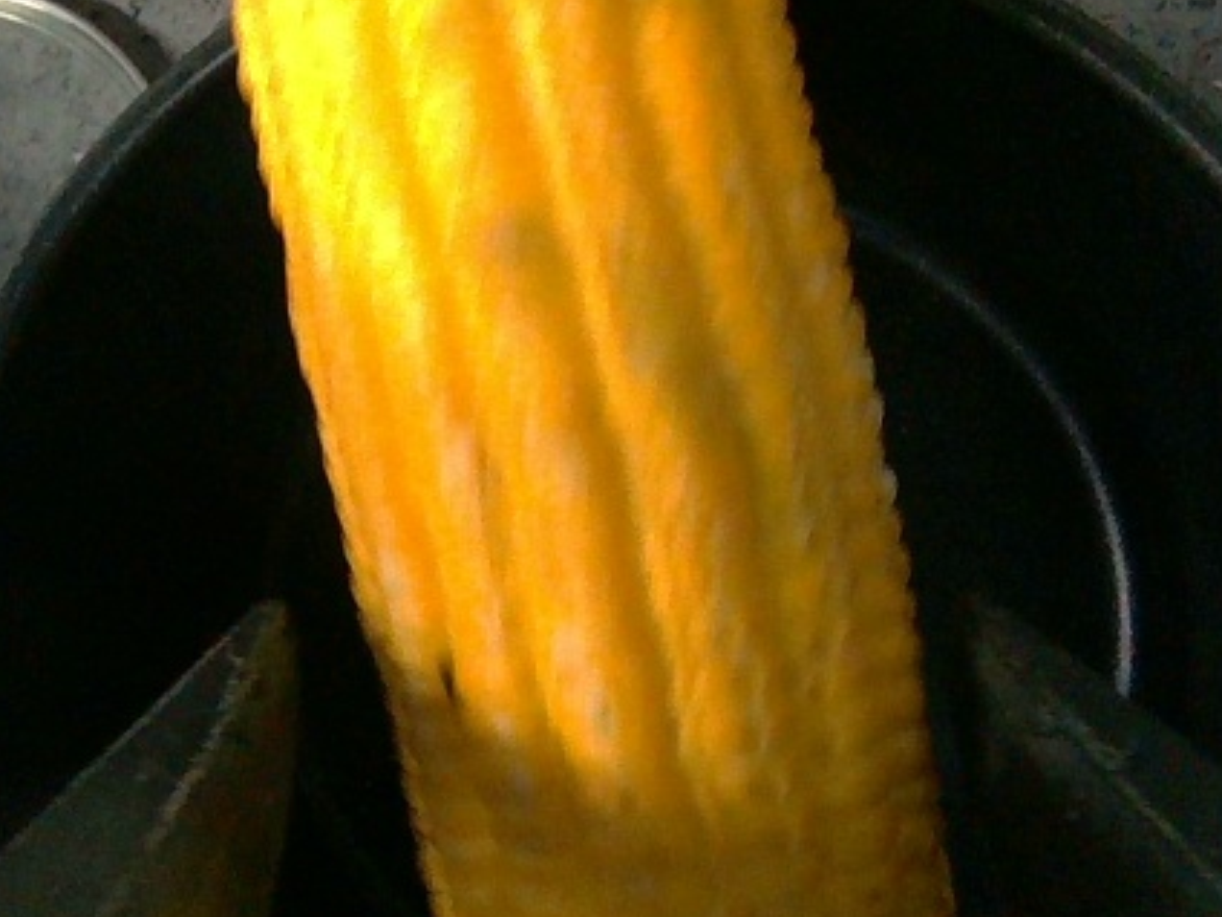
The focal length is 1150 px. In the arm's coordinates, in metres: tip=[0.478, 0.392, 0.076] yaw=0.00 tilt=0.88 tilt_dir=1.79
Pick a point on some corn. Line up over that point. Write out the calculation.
Corn: pixel (577, 321)
Where the gripper would land: (606, 627)
Error right in the picture ~ 0.003 m
Error up in the picture ~ 0.019 m
Picture right, in the arm's axes = (cos(yaw), sin(yaw)) = (cos(0.00), sin(0.00)) = (1.000, 0.000)
Picture up, in the arm's axes = (-sin(yaw), cos(yaw)) = (0.000, 1.000)
Move = error right * picture right + error up * picture up = 0.003 * (1.000, 0.000) + 0.019 * (0.000, 1.000) = (0.003, 0.019) m
New position = tip + move = (0.478, 0.392) + (0.003, 0.019) = (0.481, 0.411) m
Length of the move = sqrt(0.003**2 + 0.019**2) = 0.019 m
Lined up to begin with (within 0.02 m)? 0.019 < 0.02, so yes
